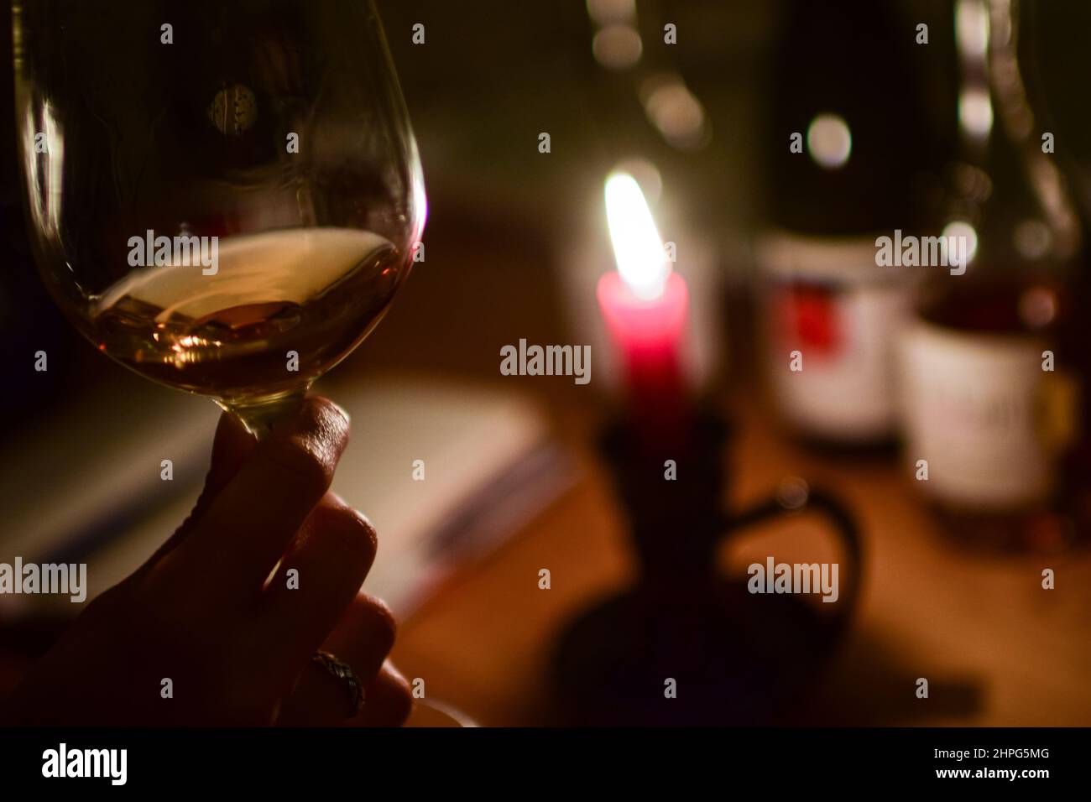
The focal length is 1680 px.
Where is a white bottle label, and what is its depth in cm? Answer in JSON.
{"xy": [974, 417], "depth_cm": 59.0}
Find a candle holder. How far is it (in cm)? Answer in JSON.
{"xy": [696, 598], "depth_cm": 56.3}
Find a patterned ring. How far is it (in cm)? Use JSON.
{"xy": [344, 678], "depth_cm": 46.0}
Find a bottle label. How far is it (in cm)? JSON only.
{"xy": [832, 335], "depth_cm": 65.7}
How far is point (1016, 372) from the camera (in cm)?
57.9
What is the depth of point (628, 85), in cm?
80.0
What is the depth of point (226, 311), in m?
0.43
